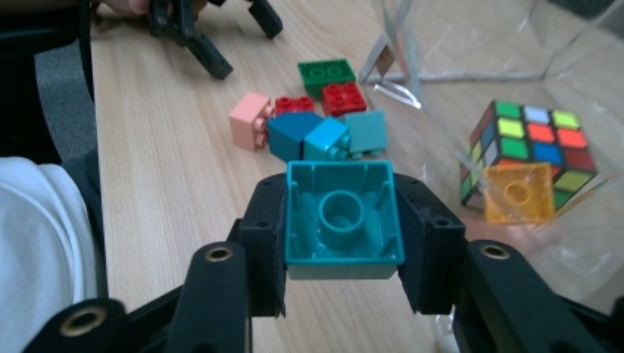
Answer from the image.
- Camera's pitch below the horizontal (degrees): 52
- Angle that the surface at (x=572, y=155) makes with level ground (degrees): 0
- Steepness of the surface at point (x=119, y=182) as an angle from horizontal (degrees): 0
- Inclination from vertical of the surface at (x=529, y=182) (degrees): 51
